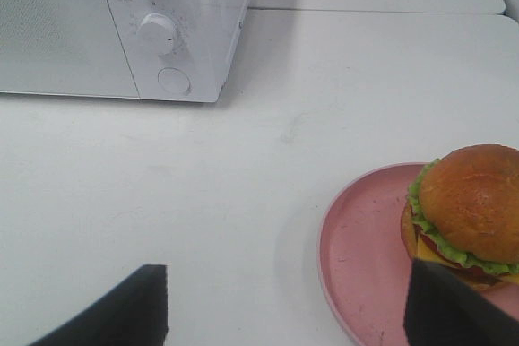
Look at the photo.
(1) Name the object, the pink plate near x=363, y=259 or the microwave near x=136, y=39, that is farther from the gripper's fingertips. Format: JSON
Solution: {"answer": "microwave"}
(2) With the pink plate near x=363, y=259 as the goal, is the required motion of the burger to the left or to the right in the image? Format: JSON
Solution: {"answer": "left"}
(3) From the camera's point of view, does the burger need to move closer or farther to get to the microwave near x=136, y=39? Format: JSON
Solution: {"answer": "farther"}
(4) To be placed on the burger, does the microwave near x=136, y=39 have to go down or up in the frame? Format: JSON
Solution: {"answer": "down"}
